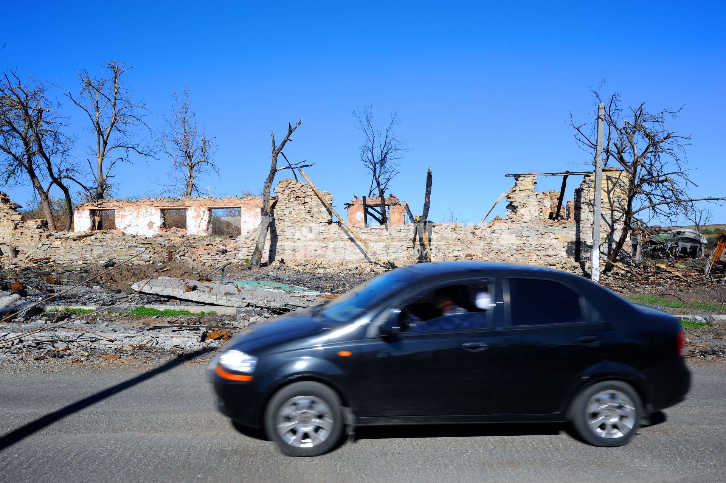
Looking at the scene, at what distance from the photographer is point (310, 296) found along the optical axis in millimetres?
11711

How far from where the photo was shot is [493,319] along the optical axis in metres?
3.99

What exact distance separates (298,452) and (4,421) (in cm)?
300

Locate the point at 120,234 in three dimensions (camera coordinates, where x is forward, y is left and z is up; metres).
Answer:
(22.95, 12.00, 0.36)

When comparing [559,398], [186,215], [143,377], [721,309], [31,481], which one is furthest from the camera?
[186,215]

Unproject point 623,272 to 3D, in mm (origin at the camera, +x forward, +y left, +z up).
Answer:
(18438, -10373, -1249)

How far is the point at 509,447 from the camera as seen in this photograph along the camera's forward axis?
4.00 meters

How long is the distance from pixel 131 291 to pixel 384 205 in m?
18.0

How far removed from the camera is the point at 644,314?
4.18 metres

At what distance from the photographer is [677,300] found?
45.4 ft

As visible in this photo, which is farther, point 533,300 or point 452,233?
point 452,233

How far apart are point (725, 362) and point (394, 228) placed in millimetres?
14097

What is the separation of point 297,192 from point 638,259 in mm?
14591

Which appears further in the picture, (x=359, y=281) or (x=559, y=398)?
(x=359, y=281)

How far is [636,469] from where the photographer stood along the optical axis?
3.60 meters

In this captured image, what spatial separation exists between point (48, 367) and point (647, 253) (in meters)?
26.7

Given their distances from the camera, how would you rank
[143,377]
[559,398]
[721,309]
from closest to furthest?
[559,398], [143,377], [721,309]

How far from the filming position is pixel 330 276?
19.0 metres

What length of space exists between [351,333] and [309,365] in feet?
1.40

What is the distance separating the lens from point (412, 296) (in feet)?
13.2

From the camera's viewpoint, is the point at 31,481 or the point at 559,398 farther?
the point at 559,398

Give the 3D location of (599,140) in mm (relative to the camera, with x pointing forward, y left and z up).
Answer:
(16406, -8360, 3574)

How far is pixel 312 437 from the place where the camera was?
3.77 metres
